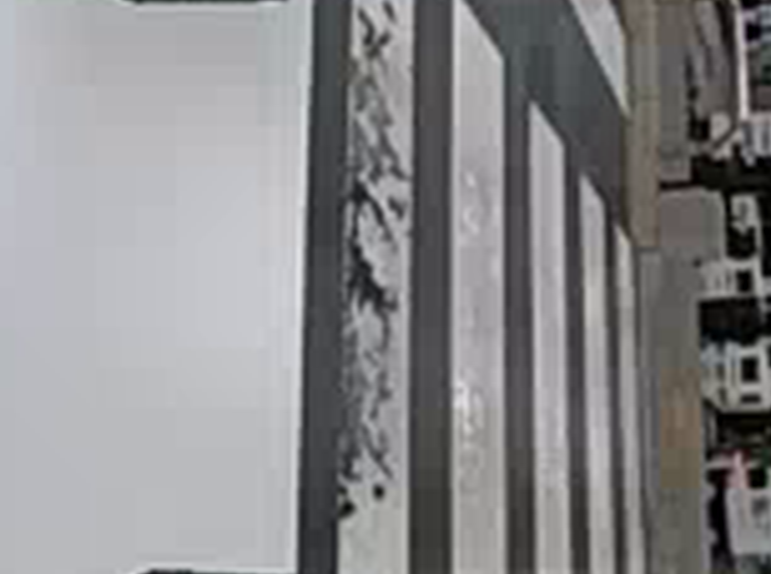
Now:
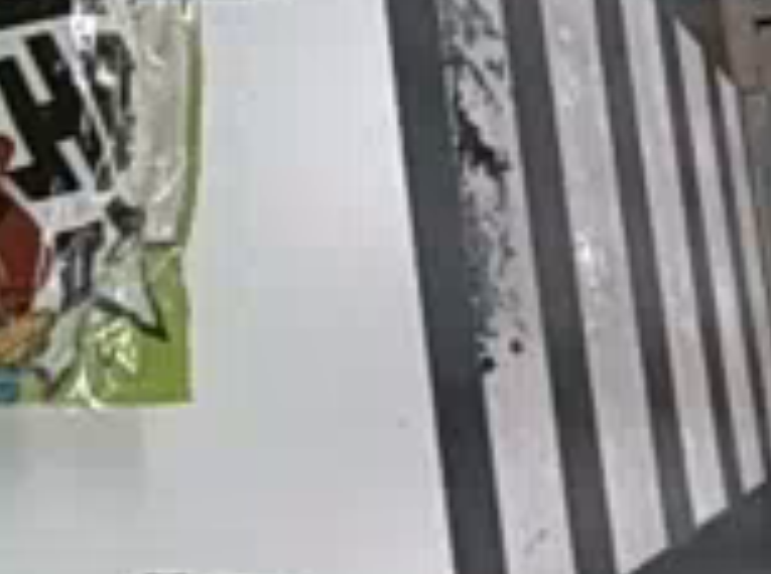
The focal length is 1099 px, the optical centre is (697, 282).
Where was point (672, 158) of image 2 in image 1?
[562, 310]
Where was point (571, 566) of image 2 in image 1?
out of view
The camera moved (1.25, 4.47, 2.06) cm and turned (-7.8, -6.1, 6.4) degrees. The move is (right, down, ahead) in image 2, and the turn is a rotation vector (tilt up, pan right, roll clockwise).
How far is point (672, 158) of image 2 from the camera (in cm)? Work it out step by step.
Same point in image 1: (562, 310)
Lens distortion: small
Without the rotation = (562, 310) rotated by (7.8, 6.1, -6.4) degrees = (675, 169)
Disparity in y = 169 - 158 = 11 px
Pixels from centre = 169 - 282 = -113 px
Depth = (focal length * move down - pixels from centre * move ahead) / disparity = (1099 * 4.47 - (-113) * 2.06) / 11 = (4912.53 - (-232.78)) / 11 = 5145.31 / 11 = 467.8 cm
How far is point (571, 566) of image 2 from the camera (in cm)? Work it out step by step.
Same point in image 1: out of view, so can't triangulate
Depth by eye: about 278.2 cm
